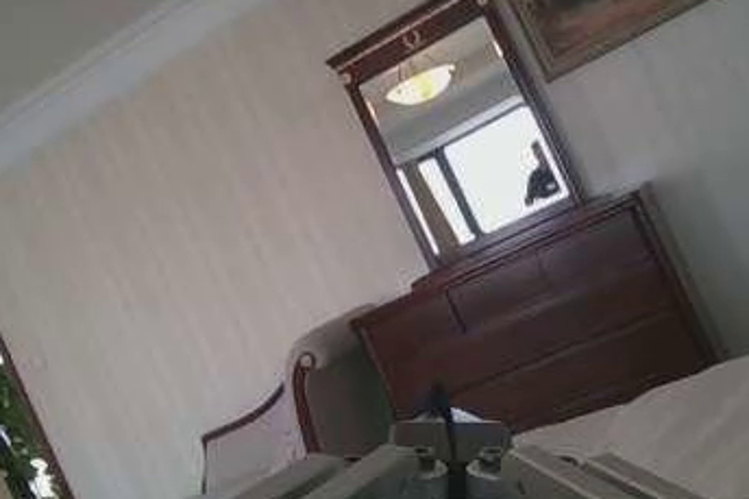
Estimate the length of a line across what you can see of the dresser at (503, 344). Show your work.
Actual span ≈ 112.8 cm
Opposite edges: (388, 392), (674, 273)
Apparent span = √((674 - 388)² + (392 - 273)²) = 310 px
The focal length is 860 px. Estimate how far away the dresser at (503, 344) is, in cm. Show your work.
Distance from the camera = focal length · actual span / apparent span = 860 · 112.8 / 310 = 312.9 cm
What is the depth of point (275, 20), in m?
3.71
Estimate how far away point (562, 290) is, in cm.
295.9
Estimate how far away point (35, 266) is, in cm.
431.2
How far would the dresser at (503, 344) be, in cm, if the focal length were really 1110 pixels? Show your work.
Distance from the camera = focal length · actual span / apparent span = 1110 · 112.8 / 310 = 403.9 cm
